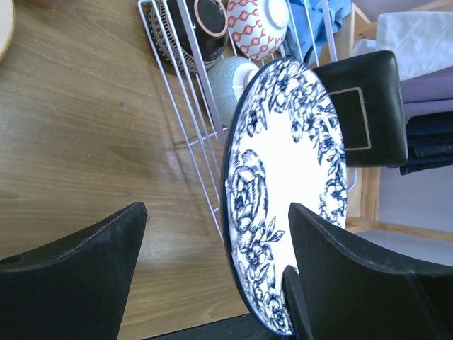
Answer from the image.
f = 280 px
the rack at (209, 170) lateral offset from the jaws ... 2 centimeters left
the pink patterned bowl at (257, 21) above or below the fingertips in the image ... above
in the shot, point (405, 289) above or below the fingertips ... below
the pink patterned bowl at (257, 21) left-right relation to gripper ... right
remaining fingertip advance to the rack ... 21 centimeters
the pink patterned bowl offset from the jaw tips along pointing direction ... 36 centimeters
